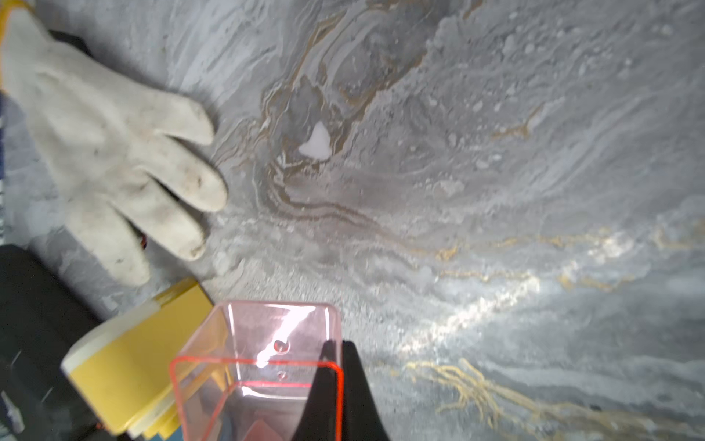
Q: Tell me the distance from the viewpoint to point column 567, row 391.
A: 12.7 cm from the camera.
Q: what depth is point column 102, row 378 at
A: 15.8 cm or so.
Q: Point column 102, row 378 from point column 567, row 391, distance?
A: Roughly 27.1 cm in a straight line.
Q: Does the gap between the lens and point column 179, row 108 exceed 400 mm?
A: no
